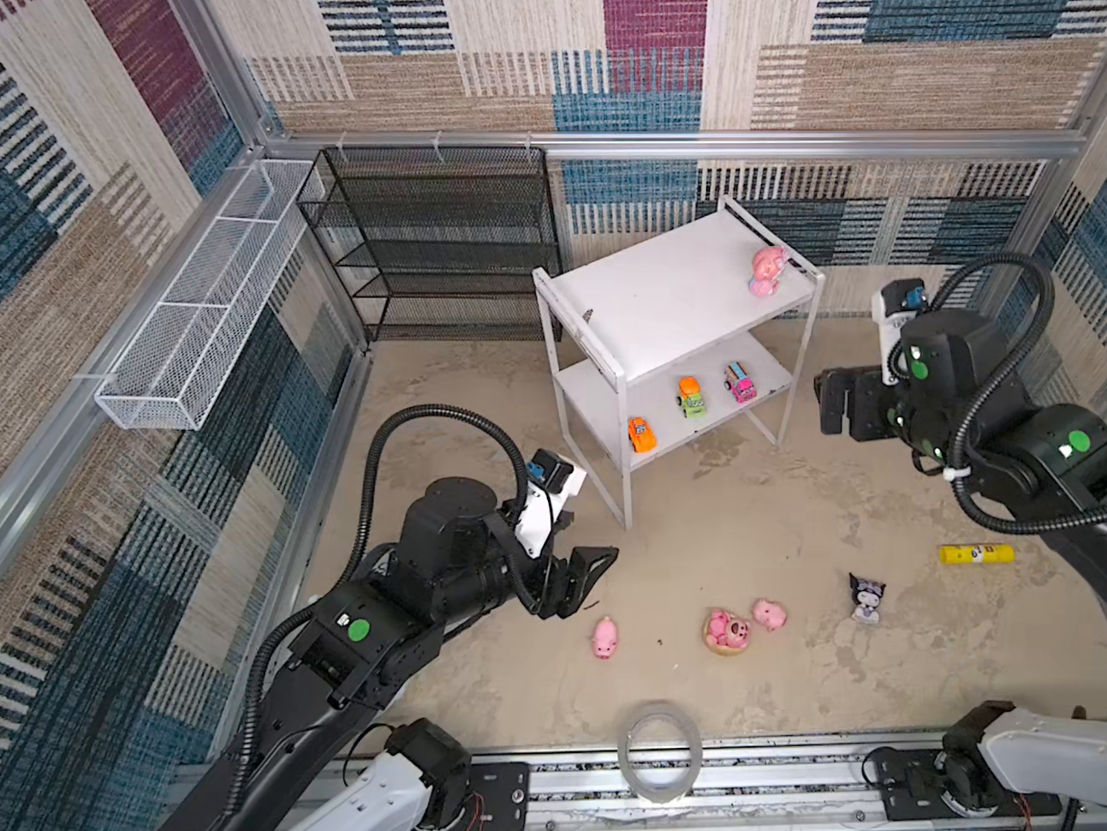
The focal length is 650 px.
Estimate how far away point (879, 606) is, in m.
0.88
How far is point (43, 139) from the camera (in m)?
0.62
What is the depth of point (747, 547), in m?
0.94
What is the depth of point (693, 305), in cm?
78.4
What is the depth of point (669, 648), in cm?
85.5
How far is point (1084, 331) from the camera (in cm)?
98.6
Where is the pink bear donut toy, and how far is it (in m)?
(726, 634), 0.837 m
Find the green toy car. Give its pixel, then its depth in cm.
(689, 397), 88.2 cm
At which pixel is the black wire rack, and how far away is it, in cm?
(426, 242), 112.0 cm
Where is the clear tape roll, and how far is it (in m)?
(684, 721), 0.775 m
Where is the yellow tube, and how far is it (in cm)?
(950, 555), 91.4 cm
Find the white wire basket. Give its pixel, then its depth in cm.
(170, 371), 72.0 cm
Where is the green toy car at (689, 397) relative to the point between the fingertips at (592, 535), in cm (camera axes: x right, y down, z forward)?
11.6, -14.4, 19.1
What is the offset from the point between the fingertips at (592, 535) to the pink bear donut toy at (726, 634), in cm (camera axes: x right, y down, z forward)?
16.1, 16.0, 14.7
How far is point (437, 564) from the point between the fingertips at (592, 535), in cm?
22.2
